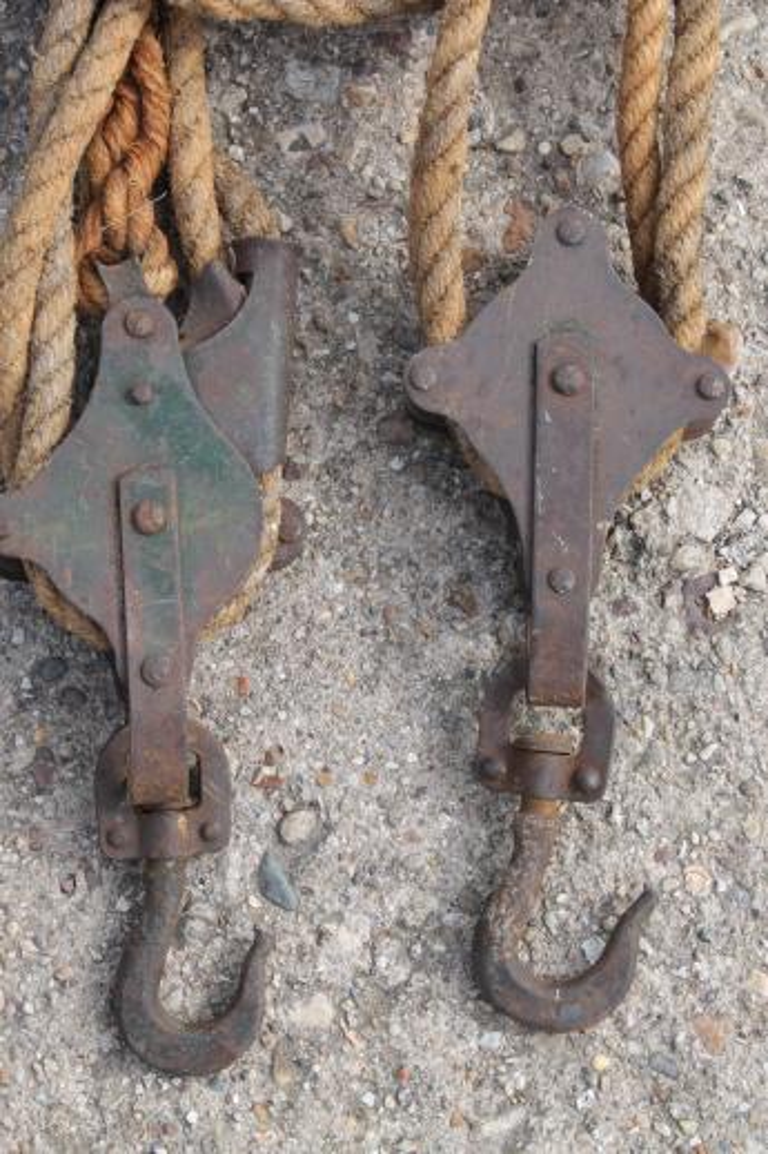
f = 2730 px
1. Quick one: is the metal hook seen at (x=510, y=927) under 30 millimeters wide? Answer yes or no.
no
2. What's the overall length of the rusty pulley block seen at (x=562, y=491)? I need it in mm. No need to be exact. Leave out the unit.
239
